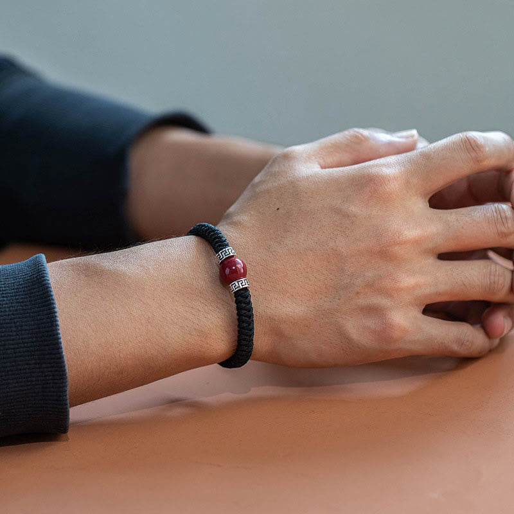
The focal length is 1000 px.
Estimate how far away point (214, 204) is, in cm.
63.9
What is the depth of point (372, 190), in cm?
47.8
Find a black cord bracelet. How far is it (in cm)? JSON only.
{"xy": [236, 287], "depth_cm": 45.4}
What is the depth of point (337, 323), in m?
0.465
